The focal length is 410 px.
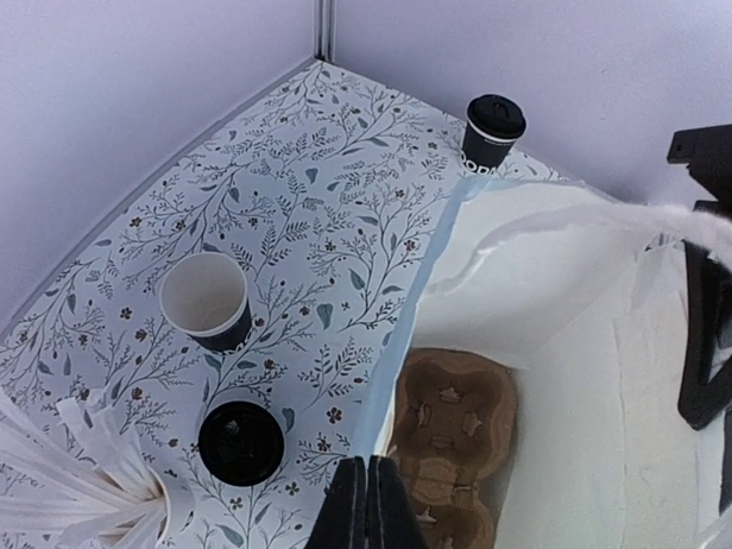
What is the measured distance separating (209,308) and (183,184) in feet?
0.846

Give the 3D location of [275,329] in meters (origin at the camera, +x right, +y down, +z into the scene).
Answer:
(-0.107, 0.065, 0.465)

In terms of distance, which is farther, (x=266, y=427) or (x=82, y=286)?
(x=82, y=286)

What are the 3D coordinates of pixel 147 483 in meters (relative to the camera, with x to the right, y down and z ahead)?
(-0.178, 0.171, 0.269)

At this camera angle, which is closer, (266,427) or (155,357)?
(266,427)

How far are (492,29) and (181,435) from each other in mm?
743

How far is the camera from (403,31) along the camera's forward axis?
66.5cm

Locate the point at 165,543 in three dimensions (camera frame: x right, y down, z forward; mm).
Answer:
(-212, 287, 330)

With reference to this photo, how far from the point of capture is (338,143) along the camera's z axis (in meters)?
0.627

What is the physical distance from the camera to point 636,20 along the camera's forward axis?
1.384 ft

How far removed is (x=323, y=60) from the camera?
794mm

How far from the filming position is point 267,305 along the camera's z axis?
47.9 cm

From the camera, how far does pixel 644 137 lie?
54.8 centimetres

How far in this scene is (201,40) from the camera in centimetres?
51.2

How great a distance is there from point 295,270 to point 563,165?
53.9cm

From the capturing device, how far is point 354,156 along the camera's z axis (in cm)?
61.4

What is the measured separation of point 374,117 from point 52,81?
509 millimetres

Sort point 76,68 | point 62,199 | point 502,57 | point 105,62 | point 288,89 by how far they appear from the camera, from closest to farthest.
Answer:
point 76,68
point 105,62
point 62,199
point 502,57
point 288,89

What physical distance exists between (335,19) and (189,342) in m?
0.676

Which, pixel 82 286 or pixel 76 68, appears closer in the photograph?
pixel 76 68

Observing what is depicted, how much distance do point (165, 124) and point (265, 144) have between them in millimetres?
166

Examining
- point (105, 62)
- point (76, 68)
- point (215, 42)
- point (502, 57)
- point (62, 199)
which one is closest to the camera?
point (76, 68)

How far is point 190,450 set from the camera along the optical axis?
38.5 cm
